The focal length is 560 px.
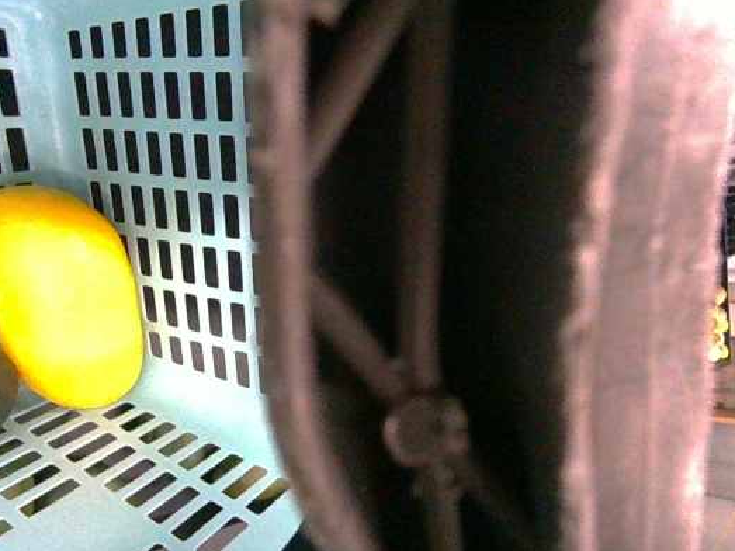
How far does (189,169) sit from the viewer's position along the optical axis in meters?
0.266

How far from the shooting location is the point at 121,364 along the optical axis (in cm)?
29.5

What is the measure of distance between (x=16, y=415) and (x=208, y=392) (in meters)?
0.099

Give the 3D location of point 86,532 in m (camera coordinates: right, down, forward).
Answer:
(-0.118, 0.108, 0.233)

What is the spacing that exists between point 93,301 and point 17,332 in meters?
0.036

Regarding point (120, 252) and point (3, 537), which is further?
point (120, 252)

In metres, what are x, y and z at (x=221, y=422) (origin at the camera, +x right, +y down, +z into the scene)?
(-0.077, 0.078, 0.295)

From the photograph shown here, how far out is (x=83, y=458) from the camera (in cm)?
27.0

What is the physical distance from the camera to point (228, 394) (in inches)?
11.70

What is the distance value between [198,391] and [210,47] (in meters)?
0.174

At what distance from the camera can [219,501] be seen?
25.0 centimetres

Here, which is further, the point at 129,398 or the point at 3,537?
the point at 129,398

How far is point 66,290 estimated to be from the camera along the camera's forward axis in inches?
10.58

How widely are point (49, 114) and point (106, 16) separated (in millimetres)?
62

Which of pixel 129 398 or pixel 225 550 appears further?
pixel 129 398

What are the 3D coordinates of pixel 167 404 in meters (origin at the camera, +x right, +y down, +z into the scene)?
(-0.110, 0.071, 0.308)

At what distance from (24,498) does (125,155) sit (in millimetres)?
166

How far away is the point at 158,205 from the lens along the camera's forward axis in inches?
11.13

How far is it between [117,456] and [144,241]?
109 mm

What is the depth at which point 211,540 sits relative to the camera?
231 millimetres

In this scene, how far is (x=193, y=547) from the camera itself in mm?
227
